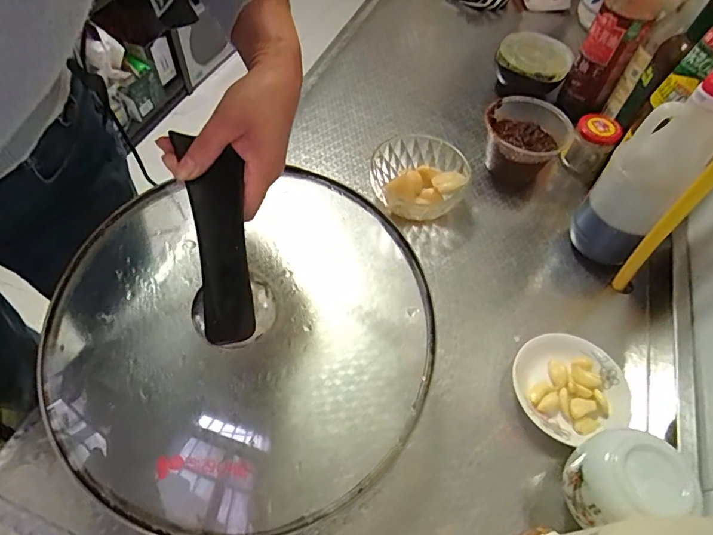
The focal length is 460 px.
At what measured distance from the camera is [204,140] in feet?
1.136

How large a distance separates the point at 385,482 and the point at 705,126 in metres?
0.430

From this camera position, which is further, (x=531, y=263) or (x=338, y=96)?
(x=338, y=96)

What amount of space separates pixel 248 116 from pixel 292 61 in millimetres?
68

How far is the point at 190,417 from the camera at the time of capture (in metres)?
0.485

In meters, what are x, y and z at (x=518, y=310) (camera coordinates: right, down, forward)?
(0.180, 0.048, 0.511)

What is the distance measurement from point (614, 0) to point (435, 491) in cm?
60.5

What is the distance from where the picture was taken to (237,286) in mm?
335

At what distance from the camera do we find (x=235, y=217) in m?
0.348

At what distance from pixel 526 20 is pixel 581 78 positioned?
305 mm

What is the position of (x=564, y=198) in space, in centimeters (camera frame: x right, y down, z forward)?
(30.2, -10.1, 66.7)

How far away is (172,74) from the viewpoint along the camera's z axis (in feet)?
5.909

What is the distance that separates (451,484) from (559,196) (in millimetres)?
455

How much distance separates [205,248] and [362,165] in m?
0.334

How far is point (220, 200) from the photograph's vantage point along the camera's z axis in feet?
1.138

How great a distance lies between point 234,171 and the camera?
354 mm

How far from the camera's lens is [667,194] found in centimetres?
43.1

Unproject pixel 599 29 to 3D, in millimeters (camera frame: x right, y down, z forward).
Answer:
(321, -314, 604)

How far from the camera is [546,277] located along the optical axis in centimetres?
54.2

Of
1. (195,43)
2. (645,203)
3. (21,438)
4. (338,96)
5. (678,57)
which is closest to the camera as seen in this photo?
(21,438)

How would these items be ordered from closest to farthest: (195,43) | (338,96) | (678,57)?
(678,57)
(338,96)
(195,43)

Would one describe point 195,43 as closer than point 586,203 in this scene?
No

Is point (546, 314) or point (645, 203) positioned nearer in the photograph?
point (645, 203)
